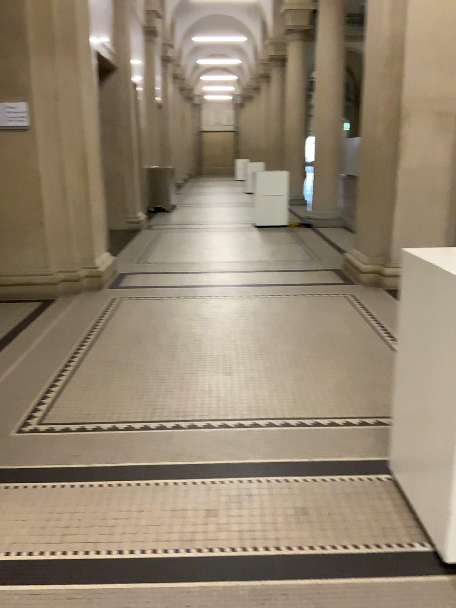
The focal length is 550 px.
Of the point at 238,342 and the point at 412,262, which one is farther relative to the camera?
the point at 238,342

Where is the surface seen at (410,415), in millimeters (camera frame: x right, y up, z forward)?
(708, -434, 2155)

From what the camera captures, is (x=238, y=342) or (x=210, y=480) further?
(x=238, y=342)

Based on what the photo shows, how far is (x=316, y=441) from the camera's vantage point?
8.86 feet

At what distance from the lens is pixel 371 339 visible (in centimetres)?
410

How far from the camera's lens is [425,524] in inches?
80.0

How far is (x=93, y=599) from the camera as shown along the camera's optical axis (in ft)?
5.82

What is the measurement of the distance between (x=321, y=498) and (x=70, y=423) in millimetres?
1387

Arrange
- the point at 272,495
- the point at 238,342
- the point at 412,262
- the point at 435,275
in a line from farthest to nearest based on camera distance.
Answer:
the point at 238,342, the point at 272,495, the point at 412,262, the point at 435,275

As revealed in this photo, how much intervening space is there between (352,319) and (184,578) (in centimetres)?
305

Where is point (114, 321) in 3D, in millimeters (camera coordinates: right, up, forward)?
(-947, -150, 4617)

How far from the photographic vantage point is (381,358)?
12.3ft

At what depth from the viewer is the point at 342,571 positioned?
1881 millimetres

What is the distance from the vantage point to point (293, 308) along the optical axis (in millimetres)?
4852

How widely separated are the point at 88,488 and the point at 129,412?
699mm

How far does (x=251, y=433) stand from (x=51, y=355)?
1.78m

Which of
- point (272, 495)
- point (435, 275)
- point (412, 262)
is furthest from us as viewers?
point (272, 495)

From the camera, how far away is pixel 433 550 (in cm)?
196

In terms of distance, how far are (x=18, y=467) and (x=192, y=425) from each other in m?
0.85

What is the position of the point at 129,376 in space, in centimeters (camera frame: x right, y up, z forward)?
(-62, -46, 353)

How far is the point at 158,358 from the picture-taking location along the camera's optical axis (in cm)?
383

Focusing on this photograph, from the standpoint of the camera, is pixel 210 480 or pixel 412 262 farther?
pixel 210 480

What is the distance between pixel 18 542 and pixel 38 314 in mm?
3101
